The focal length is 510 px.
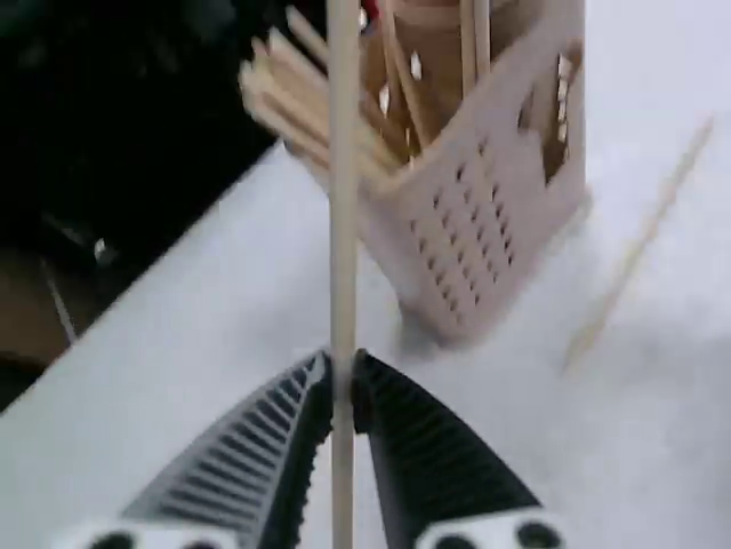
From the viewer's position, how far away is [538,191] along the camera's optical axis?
295 millimetres

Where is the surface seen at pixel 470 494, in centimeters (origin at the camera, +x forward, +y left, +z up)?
(8.8, -1.8, -3.7)

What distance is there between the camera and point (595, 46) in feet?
1.360

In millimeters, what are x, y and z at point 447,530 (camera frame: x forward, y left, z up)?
(78, -12, -38)

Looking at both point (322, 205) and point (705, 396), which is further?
point (322, 205)

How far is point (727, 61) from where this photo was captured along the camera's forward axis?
359 mm

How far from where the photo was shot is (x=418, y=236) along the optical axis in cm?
23.6

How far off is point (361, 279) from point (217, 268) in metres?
0.151

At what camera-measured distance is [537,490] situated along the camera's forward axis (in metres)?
0.284

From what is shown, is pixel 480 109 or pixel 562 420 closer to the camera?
pixel 480 109

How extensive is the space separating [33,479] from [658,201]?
52.6 cm

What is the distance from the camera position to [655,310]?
304 mm

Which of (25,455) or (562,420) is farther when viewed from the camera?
(25,455)

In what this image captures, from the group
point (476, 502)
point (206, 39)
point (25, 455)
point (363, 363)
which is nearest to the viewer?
point (476, 502)

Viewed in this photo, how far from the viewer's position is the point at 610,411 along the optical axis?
11.32 inches

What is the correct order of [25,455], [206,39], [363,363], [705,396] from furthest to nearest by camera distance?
1. [206,39]
2. [25,455]
3. [705,396]
4. [363,363]

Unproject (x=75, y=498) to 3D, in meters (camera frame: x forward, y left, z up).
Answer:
(0.406, 0.228, -0.174)

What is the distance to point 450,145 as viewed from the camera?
0.216m

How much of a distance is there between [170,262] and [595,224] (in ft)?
1.235

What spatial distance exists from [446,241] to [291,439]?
170 millimetres

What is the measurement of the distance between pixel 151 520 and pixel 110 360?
1.435ft

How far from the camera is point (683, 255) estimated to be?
313mm

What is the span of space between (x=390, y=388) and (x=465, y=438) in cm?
2.4
